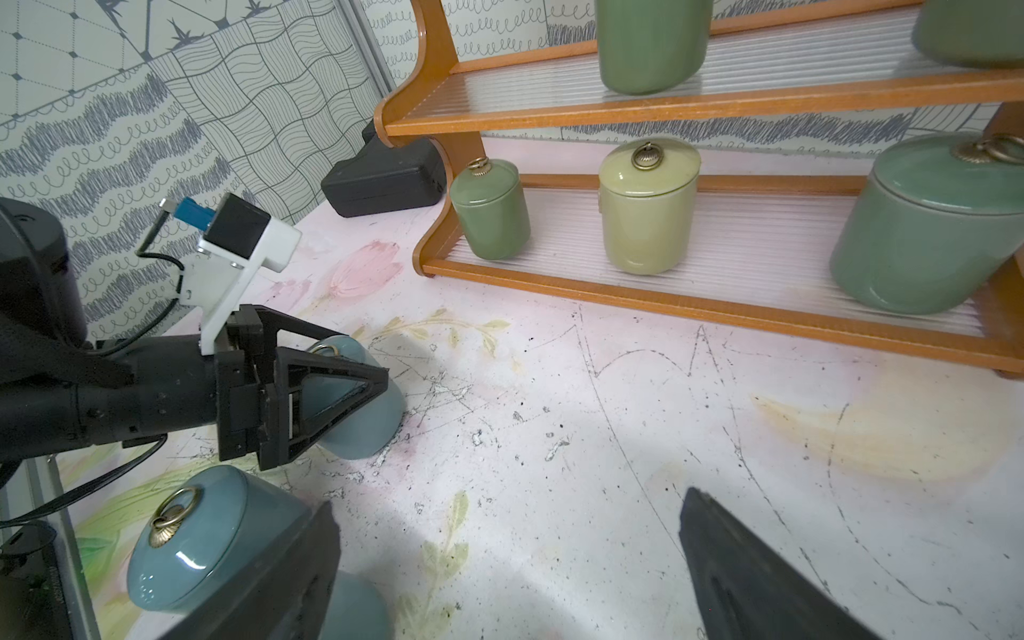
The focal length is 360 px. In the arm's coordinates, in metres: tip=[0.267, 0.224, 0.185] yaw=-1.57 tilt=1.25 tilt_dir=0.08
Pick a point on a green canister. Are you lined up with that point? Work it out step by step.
Green canister: at (901, 270)
Where the gripper would land if it went straight down: (576, 614)
Error right in the picture ≈ 0.240 m
Error up in the picture ≈ 0.156 m
Picture right, in the arm's axes = (cos(yaw), sin(yaw)) = (cos(-1.57), sin(-1.57)) = (0.001, -1.000)
Picture up, in the arm's axes = (-sin(yaw), cos(yaw)) = (1.000, 0.001)
Move = error right × picture right + error up × picture up = 0.240 × (0.001, -1.000) + 0.156 × (1.000, 0.001) = (0.156, -0.240) m
Goal = tip + move = (0.267, 0.224) + (0.156, -0.240) = (0.423, -0.016) m
Length of the move = √(0.156² + (-0.240)²) = 0.286 m
Lined up (within 0.02 m)? 0.286 ≥ 0.02, so no
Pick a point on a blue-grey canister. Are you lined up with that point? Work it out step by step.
Blue-grey canister: at (218, 521)
Where the gripper would land if it went straight down: (576, 614)
Error right in the picture ≈ -0.207 m
Error up in the picture ≈ 0.036 m
Picture right, in the arm's axes = (cos(yaw), sin(yaw)) = (cos(-1.57), sin(-1.57)) = (0.001, -1.000)
Picture up, in the arm's axes = (-sin(yaw), cos(yaw)) = (1.000, 0.001)
Move = error right × picture right + error up × picture up = -0.207 × (0.001, -1.000) + 0.036 × (1.000, 0.001) = (0.036, 0.207) m
Goal = tip + move = (0.267, 0.224) + (0.036, 0.207) = (0.303, 0.431) m
Length of the move = √(0.036² + 0.207²) = 0.210 m
Lined up (within 0.02 m)? 0.210 ≥ 0.02, so no
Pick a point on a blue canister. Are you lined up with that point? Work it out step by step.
Blue canister: at (368, 430)
Where the gripper would land if it went straight down: (576, 614)
Error right in the picture ≈ -0.152 m
Error up in the picture ≈ 0.109 m
Picture right, in the arm's axes = (cos(yaw), sin(yaw)) = (cos(-1.57), sin(-1.57)) = (0.001, -1.000)
Picture up, in the arm's axes = (-sin(yaw), cos(yaw)) = (1.000, 0.001)
Move = error right × picture right + error up × picture up = -0.152 × (0.001, -1.000) + 0.109 × (1.000, 0.001) = (0.109, 0.152) m
Goal = tip + move = (0.267, 0.224) + (0.109, 0.152) = (0.376, 0.376) m
Length of the move = √(0.109² + 0.152²) = 0.187 m
Lined up (within 0.02 m)? 0.187 ≥ 0.02, so no
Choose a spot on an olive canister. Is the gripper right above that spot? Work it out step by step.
Olive canister: at (648, 172)
Where the gripper would land if it went straight down: (576, 614)
Error right in the picture ≈ 0.099 m
Error up in the picture ≈ 0.240 m
Picture right, in the arm's axes = (cos(yaw), sin(yaw)) = (cos(-1.57), sin(-1.57)) = (0.001, -1.000)
Picture up, in the arm's axes = (-sin(yaw), cos(yaw)) = (1.000, 0.001)
Move = error right × picture right + error up × picture up = 0.099 × (0.001, -1.000) + 0.240 × (1.000, 0.001) = (0.240, -0.099) m
Goal = tip + move = (0.267, 0.224) + (0.240, -0.099) = (0.507, 0.125) m
Length of the move = √(0.240² + (-0.099)²) = 0.260 m
Lined up (within 0.02 m)? 0.260 ≥ 0.02, so no
